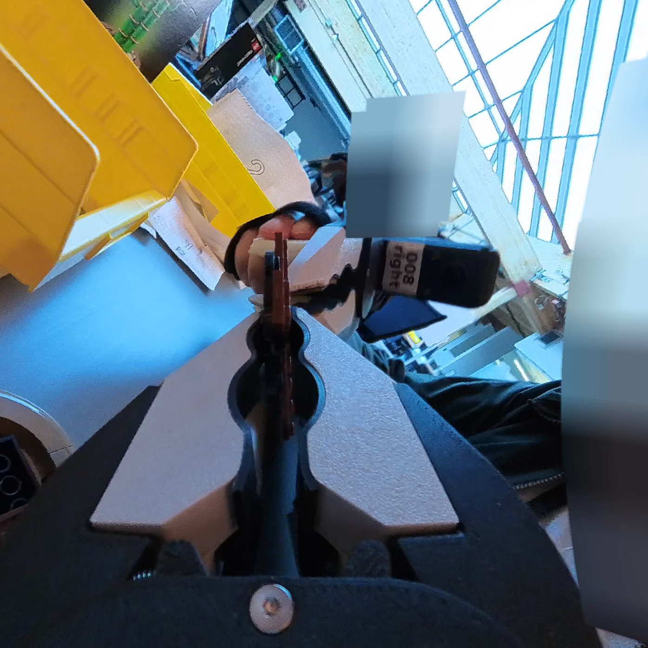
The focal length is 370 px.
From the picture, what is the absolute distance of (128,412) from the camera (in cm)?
8.1

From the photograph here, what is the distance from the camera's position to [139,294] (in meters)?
0.29

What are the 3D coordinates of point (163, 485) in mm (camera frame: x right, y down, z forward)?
(-31, 31, 66)

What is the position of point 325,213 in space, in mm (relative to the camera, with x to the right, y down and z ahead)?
(-2, -69, 250)

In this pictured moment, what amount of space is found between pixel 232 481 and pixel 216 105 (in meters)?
0.73

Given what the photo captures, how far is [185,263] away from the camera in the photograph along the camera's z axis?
397 mm

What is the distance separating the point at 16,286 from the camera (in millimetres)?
191

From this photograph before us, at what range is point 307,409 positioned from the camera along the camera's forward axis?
0.349 ft

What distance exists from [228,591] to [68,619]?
0.02 m

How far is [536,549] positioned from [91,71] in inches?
15.51

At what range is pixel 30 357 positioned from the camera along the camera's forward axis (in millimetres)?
172

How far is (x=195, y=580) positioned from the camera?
0.161ft

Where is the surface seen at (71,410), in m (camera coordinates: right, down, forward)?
(-0.129, 0.045, 0.175)

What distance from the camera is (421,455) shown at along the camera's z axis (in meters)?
0.08

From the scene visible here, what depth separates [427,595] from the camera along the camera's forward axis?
2.00 inches

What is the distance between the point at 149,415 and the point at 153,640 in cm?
4.7
